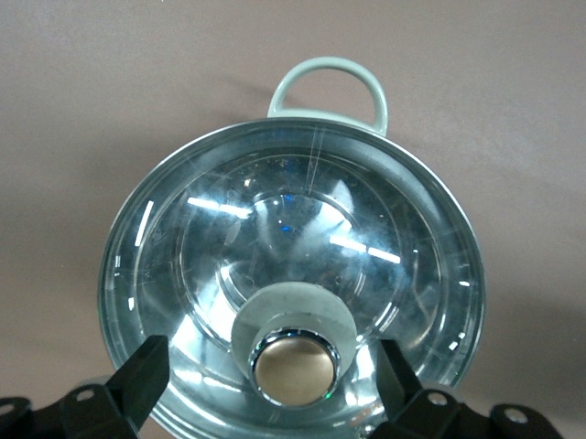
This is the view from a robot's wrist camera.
Looking at the image, is the lid @ <251, 205> situated on the gripper's left or right?

left

I want to know the distance between the gripper fingertips and the tan knob @ <294, 368>.

1.3 cm

wrist cam: the lid @ <251, 205> above or below the jaws' center line, how far

6.7 cm up

Given the gripper's current pointing direction, how far ahead of the fingertips is the lid @ <251, 205>?

10.3 cm

